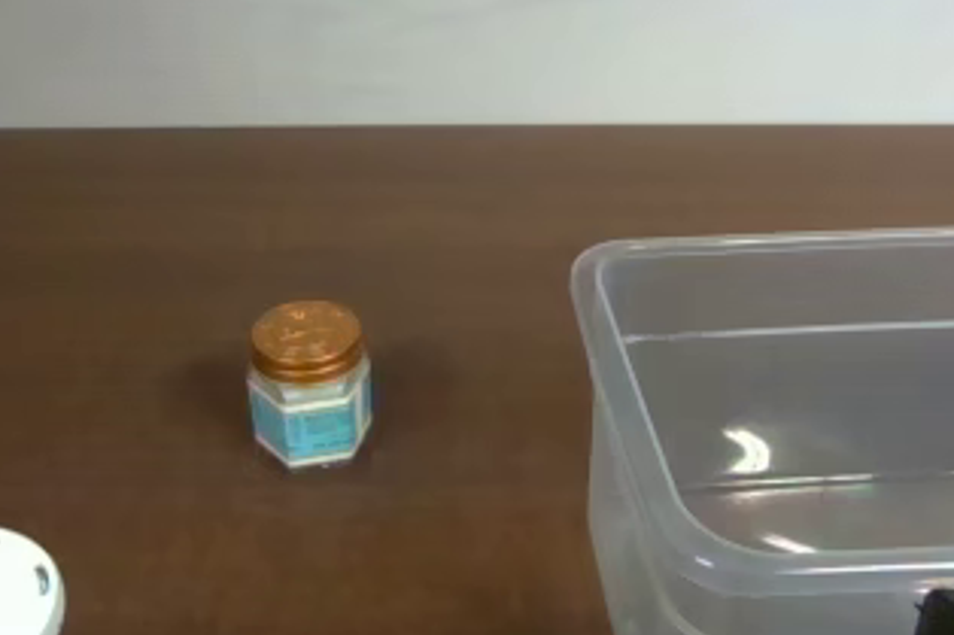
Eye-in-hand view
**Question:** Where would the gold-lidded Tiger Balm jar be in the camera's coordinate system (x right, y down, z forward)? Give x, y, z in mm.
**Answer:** (-44, 30, 340)

